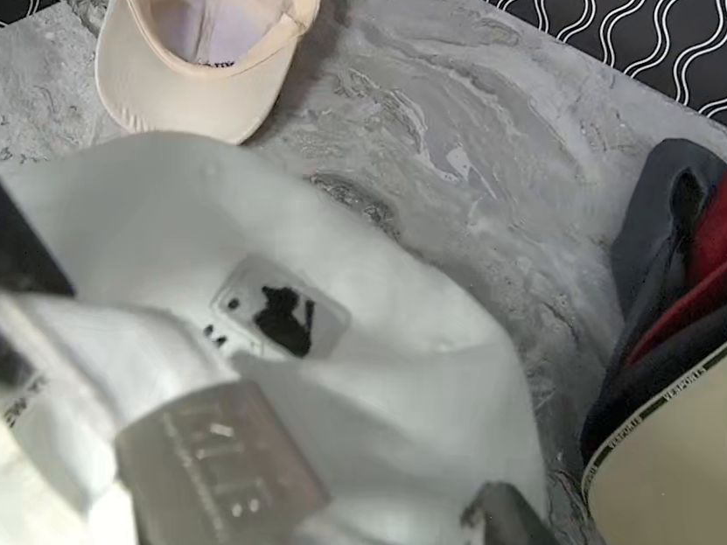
Point (681, 532) is how far from the camera (millimetres)? Don't use digits.
Three hundred forty-six millimetres.
Quick one: depth of point (325, 29) (millimetres)? Don't use digits.
Six hundred forty-one millimetres.
Point (657, 485) is less than 600 millimetres from camera, true? Return a boolean.
True
